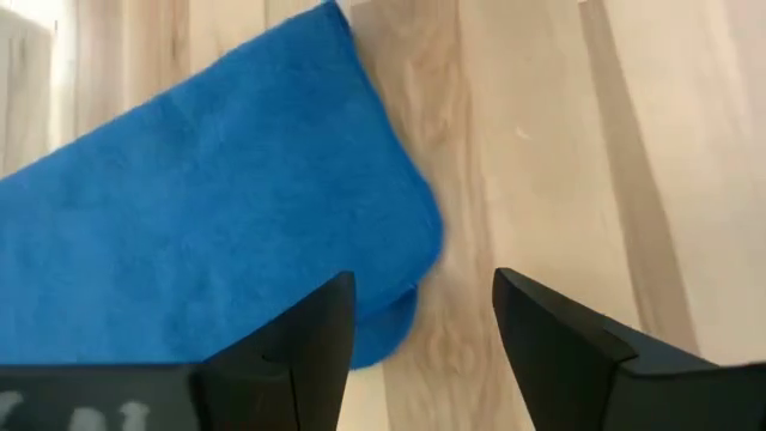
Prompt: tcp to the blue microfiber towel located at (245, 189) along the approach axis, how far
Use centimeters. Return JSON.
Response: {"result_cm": 6.4}

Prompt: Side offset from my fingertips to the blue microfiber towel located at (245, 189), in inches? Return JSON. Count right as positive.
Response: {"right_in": -2.8}

